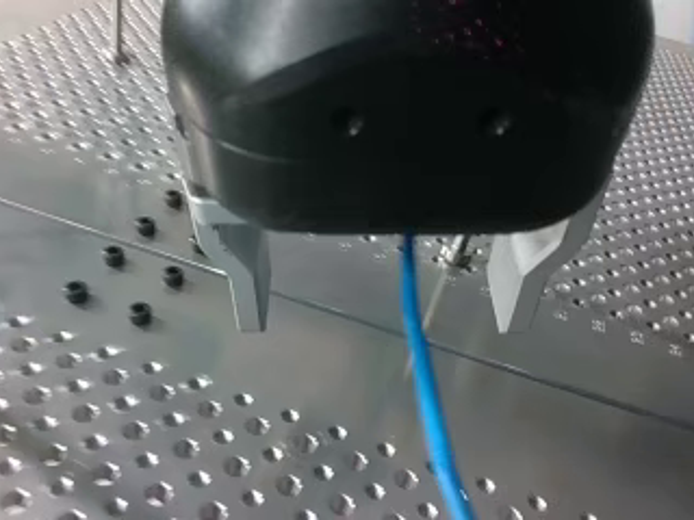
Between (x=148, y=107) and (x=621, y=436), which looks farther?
(x=148, y=107)

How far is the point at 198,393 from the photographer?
26.1cm

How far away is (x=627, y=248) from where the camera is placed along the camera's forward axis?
422 mm

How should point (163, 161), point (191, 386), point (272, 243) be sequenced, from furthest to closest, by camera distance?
point (163, 161) → point (272, 243) → point (191, 386)

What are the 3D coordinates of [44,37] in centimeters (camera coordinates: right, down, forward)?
(-22.9, -16.8, 50.1)

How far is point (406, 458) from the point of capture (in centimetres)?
25.7

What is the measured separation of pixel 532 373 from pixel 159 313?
0.17 meters

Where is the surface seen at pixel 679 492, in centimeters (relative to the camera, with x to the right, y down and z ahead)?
(13.6, 9.5, 27.0)

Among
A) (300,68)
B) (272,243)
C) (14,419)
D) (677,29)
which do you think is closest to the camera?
(300,68)

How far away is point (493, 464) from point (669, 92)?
0.56m

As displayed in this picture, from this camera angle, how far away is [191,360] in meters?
0.28

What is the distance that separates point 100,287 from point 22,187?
0.09m

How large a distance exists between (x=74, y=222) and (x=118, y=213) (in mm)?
22

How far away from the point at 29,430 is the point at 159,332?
0.07 meters

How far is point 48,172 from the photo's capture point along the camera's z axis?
0.36m

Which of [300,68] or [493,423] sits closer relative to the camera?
[300,68]

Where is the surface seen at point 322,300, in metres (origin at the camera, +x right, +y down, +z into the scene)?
(-0.012, 0.020, 0.324)

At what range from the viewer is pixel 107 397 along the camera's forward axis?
9.84 inches

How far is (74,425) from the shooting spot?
0.24 m

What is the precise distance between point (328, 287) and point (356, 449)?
0.325 feet

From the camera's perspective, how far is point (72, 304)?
28.7 cm

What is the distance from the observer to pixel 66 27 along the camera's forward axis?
20.64 inches

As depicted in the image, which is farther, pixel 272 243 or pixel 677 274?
pixel 677 274
